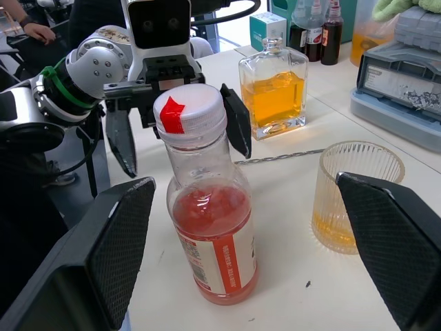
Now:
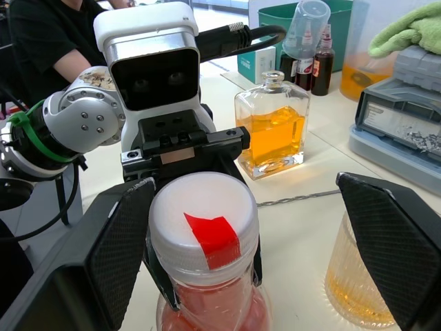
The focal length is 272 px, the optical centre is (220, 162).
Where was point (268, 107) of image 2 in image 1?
[269, 71]
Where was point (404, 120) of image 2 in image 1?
[400, 80]
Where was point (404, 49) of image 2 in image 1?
[405, 11]
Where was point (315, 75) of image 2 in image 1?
[324, 44]
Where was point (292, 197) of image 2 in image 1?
[290, 153]
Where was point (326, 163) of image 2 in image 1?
[327, 125]
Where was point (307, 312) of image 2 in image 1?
[294, 242]
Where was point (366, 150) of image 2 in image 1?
[365, 111]
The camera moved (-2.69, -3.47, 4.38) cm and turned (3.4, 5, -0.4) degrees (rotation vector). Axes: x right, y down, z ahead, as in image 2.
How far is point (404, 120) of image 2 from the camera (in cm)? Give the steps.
Same point in image 1: (400, 80)
Lens distortion: small
Without the rotation = (400, 80) rotated by (-3.4, -5, 0.4) degrees = (366, 102)
Disparity in x = 366 - 404 = -38 px
Pixels from centre = 366 - 220 = 146 px
Depth = (focal length · move right - pixels from centre · move ahead) / disparity = (272 · (-2.69) - 146 · 4.38) / (-38) = (-731.68 - 639.48) / (-38) = -1371.16 / (-38) = 36.1 cm
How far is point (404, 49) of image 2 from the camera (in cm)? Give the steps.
Same point in image 1: (405, 11)
Lens distortion: small
Without the rotation = (405, 11) rotated by (-3.4, -5, 0.4) degrees = (368, 40)
Disparity in x = 368 - 404 = -36 px
Pixels from centre = 368 - 220 = 148 px
Depth = (focal length · move right - pixels from centre · move ahead) / disparity = (272 · (-2.69) - 148 · 4.38) / (-36) = (-731.68 - 648.24) / (-36) = -1379.92 / (-36) = 38.3 cm
